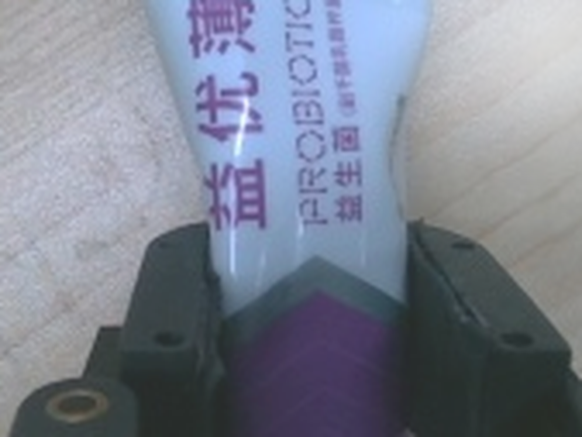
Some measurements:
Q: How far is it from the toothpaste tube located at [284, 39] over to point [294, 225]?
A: approx. 2.0 centimetres
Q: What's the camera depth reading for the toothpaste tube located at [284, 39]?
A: approx. 8.1 centimetres
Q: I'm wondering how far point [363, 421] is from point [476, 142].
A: approx. 5.0 centimetres
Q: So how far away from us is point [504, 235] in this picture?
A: approx. 11.3 centimetres
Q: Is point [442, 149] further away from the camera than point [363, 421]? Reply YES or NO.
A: YES
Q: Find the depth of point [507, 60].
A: approx. 11.2 centimetres
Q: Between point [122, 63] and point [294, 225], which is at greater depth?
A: point [122, 63]
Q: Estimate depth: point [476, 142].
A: approx. 11.2 centimetres
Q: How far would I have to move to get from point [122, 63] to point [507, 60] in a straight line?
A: approx. 5.7 centimetres
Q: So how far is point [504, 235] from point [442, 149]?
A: approx. 1.6 centimetres
